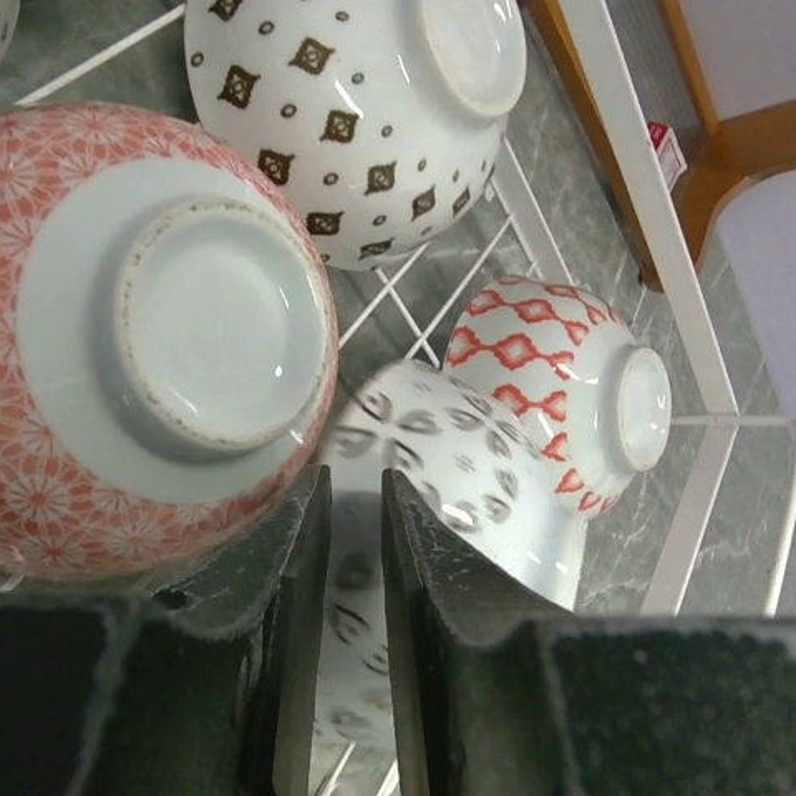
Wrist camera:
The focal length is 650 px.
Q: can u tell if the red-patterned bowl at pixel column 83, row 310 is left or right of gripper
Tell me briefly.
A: My answer: left.
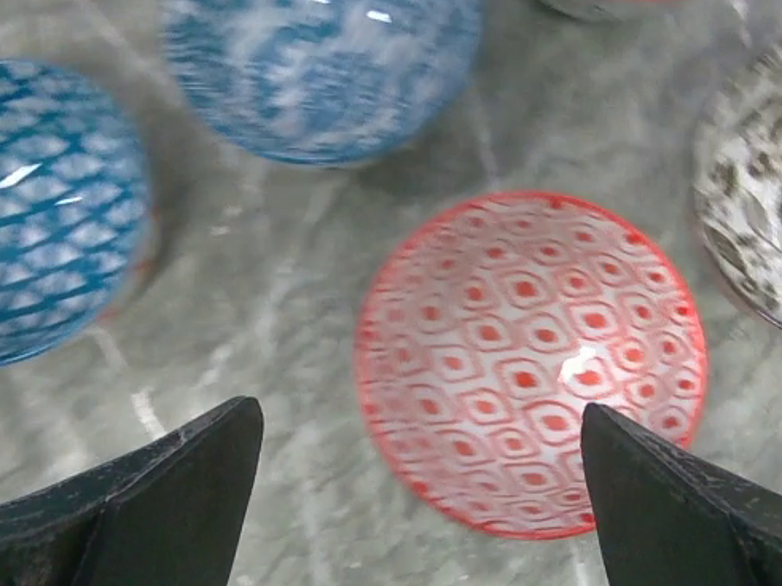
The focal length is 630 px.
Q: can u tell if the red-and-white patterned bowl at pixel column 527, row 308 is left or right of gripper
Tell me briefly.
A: My answer: right.
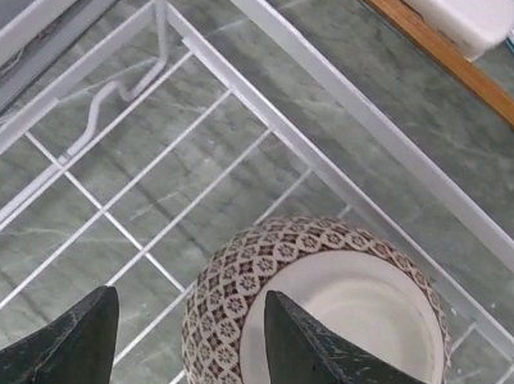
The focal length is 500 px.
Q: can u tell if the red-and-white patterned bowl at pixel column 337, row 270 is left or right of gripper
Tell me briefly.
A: My answer: right.
